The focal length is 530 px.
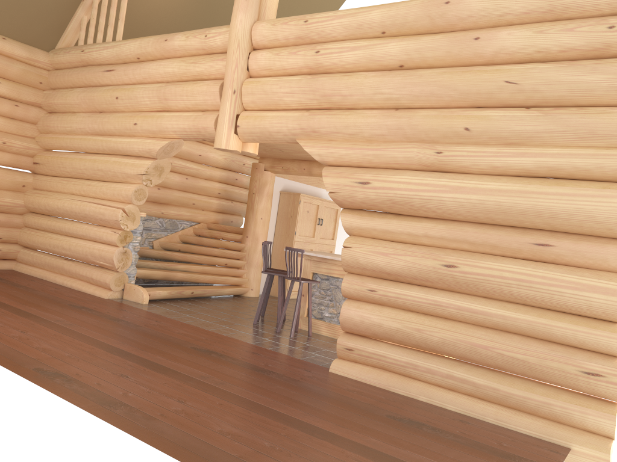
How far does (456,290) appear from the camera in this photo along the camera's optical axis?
5696 millimetres

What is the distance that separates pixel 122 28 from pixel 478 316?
8049 millimetres

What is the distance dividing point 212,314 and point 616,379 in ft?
19.7

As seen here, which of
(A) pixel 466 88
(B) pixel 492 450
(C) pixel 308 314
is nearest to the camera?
(B) pixel 492 450

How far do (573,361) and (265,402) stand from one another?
9.39 ft

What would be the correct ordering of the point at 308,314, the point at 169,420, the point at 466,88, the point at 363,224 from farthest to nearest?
1. the point at 308,314
2. the point at 363,224
3. the point at 466,88
4. the point at 169,420

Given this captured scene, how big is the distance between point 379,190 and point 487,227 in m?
1.26

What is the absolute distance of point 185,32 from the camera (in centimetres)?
850

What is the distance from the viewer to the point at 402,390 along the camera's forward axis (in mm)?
5770

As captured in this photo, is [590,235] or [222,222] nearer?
[590,235]

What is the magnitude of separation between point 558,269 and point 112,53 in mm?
8098

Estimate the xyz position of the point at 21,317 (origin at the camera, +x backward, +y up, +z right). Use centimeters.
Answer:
(-679, -110, -364)

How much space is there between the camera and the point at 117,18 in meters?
11.0

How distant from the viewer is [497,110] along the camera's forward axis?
5.59m

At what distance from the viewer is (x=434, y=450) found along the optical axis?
4305 millimetres

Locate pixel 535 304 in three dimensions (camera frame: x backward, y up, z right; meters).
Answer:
(-5.22, -0.72, 2.22)

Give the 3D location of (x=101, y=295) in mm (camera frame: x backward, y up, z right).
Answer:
(-8962, -1086, -3471)

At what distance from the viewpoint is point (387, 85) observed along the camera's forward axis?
626cm

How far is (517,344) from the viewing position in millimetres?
5232

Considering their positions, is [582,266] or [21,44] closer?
[582,266]

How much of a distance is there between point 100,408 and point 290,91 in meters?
4.57

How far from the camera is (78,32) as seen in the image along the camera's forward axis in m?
10.5

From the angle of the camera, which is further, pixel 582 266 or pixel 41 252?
pixel 41 252
